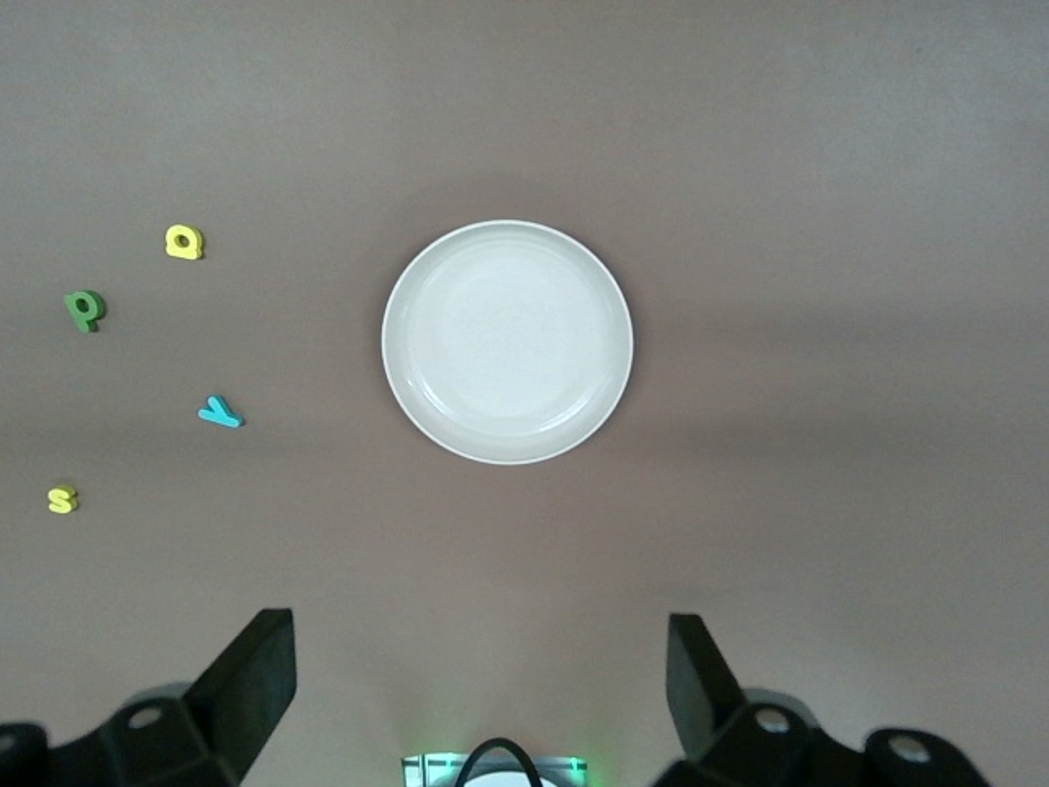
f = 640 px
> What's the actual width across the beige plate in inches? A rough figure will do. Format: JSON
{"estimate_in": 8}
> What's the depth of the beige plate in this frame in inches? A rough figure will do. Format: JSON
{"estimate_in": 20}
